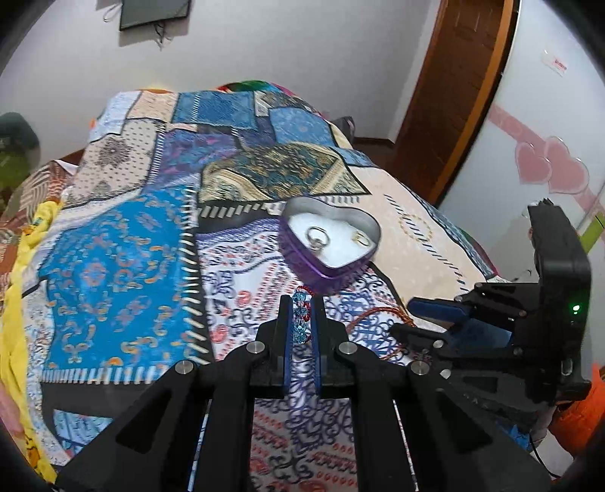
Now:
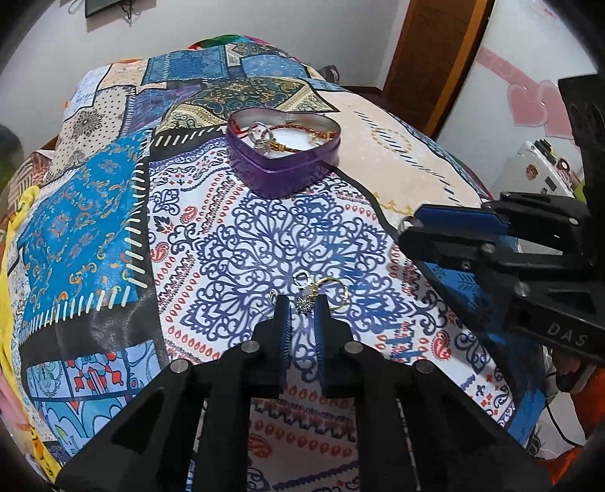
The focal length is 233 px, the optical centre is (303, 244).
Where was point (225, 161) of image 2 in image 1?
[277, 249]
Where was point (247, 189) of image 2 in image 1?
[300, 283]
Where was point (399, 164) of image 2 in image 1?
[422, 256]
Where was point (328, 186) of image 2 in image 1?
[367, 284]
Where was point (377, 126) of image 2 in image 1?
[403, 211]
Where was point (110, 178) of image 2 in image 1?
[151, 237]
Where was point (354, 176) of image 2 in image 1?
[386, 273]
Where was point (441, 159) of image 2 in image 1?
[455, 244]
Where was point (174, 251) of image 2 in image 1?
[233, 333]
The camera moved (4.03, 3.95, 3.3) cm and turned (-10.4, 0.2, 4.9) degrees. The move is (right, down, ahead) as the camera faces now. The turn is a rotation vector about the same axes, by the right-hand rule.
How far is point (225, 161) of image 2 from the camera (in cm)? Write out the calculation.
In image 1: (277, 249)
Lens distortion: too large to triangulate
Estimated depth ≈ 18.7 cm
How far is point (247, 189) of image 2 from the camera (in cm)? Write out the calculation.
In image 1: (300, 283)
Lens distortion: small
With the camera's turn undone = (300, 283) rotated by (10.4, -0.2, -4.9) degrees = (301, 241)
Disparity in x = 301 − 247 = 54 px
Pixels from centre = 301 − 303 = -2 px
Depth = (focal length × move right − pixels from centre × move ahead) ÷ disparity = (233 × 4.03 − (-2) × 3.3) ÷ 54 = (938.99 − (-6.6)) ÷ 54 = 945.59 ÷ 54 = 17.5 cm
